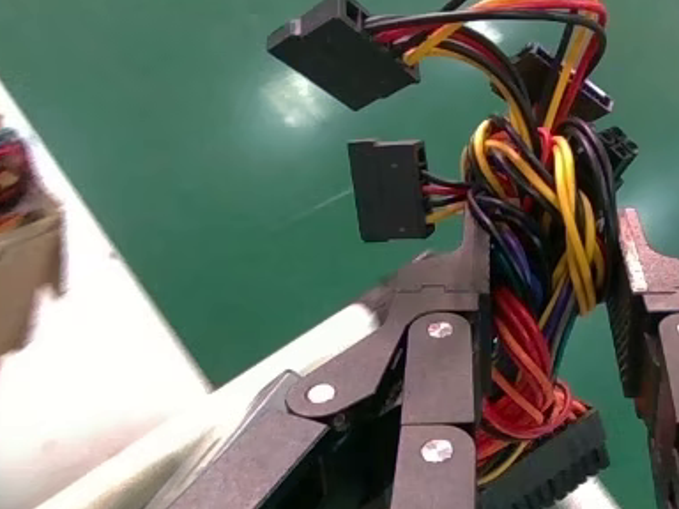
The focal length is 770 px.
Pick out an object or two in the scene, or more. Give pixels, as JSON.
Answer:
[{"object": "wires", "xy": [533, 193]}]

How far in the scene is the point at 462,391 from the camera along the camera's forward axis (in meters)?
0.10

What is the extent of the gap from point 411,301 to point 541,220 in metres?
0.04

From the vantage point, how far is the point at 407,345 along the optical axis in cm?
10.7

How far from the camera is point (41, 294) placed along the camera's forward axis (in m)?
0.48

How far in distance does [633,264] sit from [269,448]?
65 millimetres

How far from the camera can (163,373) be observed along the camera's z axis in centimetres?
66.6

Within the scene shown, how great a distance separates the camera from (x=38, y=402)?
0.62 meters

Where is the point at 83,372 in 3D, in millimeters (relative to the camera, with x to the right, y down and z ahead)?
(-189, 89, 645)

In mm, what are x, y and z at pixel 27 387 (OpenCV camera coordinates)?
(-222, 97, 627)

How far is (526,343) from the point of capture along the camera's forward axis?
0.453 ft

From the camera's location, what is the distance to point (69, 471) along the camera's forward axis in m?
0.61

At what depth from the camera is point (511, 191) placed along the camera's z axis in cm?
14.1
